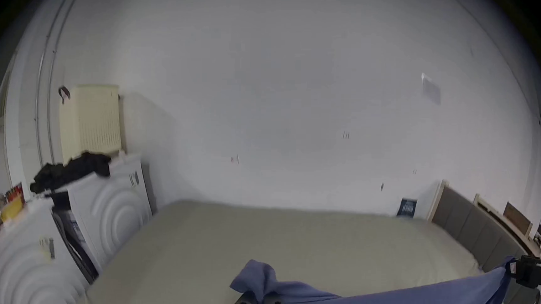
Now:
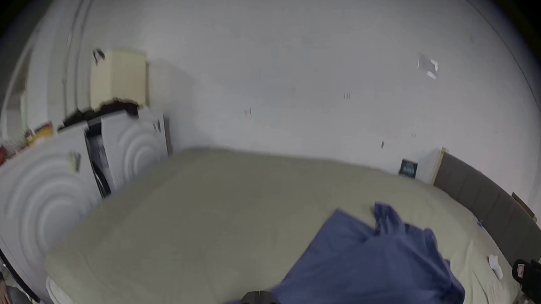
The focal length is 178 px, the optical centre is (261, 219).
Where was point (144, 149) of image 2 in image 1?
[122, 210]
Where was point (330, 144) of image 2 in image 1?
[326, 192]
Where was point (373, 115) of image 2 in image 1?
[373, 156]
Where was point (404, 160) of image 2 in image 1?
[403, 200]
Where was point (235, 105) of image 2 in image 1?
[220, 152]
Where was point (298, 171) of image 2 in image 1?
[293, 242]
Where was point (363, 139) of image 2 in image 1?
[362, 184]
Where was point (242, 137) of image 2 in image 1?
[229, 187]
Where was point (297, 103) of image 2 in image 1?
[289, 148]
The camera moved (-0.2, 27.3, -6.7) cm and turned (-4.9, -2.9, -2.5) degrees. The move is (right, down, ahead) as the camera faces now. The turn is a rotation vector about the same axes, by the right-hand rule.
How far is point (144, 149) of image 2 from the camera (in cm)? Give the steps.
Same point in image 1: (122, 210)
Lens distortion: too large to triangulate
Depth ≈ 86.8 cm
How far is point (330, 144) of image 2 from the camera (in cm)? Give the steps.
Same point in image 1: (326, 192)
Lens distortion: too large to triangulate
Depth ≈ 108.7 cm
